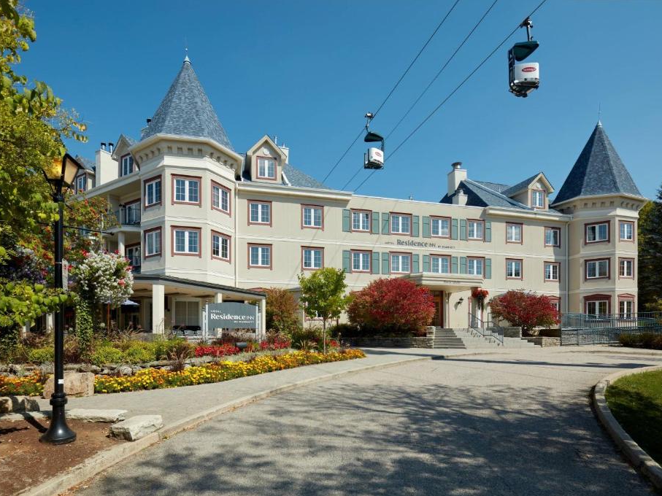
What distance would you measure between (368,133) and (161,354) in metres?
9.55

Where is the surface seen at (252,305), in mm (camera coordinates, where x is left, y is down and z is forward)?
(3027, 2243, 18510)

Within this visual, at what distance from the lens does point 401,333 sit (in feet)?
84.0

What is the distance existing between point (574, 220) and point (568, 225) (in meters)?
0.52

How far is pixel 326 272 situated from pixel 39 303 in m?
13.9

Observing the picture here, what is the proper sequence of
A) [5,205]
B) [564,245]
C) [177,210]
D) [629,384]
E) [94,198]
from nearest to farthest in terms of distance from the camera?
1. [5,205]
2. [629,384]
3. [94,198]
4. [177,210]
5. [564,245]

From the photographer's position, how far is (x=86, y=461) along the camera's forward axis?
19.1 feet

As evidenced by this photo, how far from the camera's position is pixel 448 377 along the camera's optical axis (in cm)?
1356

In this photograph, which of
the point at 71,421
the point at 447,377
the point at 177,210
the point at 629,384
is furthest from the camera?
the point at 177,210

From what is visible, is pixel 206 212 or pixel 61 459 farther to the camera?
pixel 206 212

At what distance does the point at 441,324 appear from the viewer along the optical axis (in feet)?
105

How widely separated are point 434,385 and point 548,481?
21.5 ft

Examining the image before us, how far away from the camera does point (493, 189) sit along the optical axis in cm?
4046

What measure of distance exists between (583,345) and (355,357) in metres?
16.2

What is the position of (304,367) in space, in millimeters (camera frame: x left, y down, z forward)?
(850, 3831, 15416)

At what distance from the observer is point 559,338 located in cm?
2811

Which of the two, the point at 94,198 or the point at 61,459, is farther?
the point at 94,198

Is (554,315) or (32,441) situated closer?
(32,441)

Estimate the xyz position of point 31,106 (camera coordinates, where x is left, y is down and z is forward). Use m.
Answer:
(2.64, -1.25, 4.16)

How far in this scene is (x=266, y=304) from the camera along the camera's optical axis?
24660 millimetres

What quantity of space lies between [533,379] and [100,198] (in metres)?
16.4

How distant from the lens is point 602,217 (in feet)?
113

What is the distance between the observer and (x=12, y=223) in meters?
5.92
